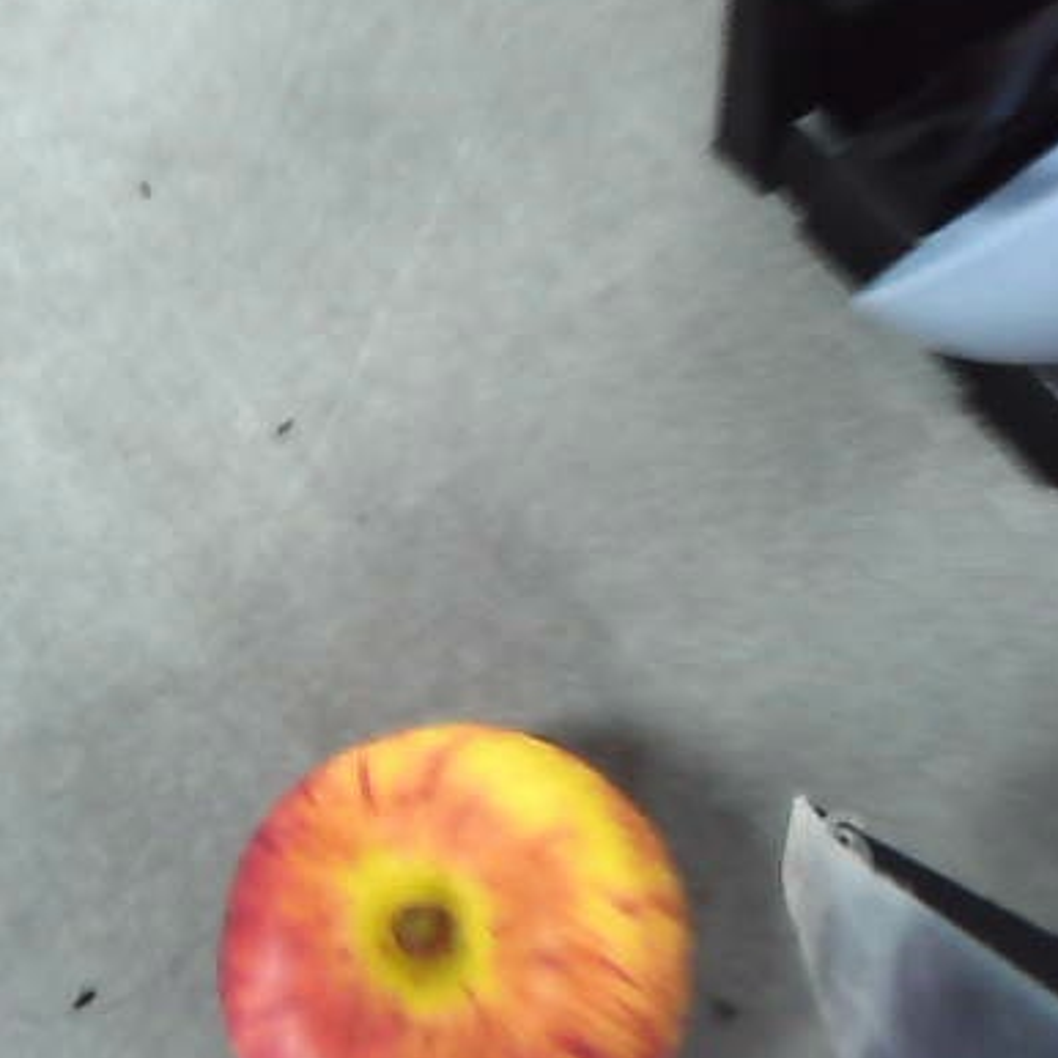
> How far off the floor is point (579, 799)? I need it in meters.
About 0.06m
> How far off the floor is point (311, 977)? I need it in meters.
About 0.06m
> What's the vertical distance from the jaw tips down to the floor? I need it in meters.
About 0.11m
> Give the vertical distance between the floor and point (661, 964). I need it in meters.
About 0.06m
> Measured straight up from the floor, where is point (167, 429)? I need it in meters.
About 0.00m
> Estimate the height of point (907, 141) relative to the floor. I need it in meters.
About 0.04m
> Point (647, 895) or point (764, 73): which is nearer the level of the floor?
Point (764, 73)
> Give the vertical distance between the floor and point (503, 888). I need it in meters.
About 0.06m
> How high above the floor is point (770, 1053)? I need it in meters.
About 0.00m
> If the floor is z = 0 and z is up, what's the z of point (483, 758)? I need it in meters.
About 0.06m
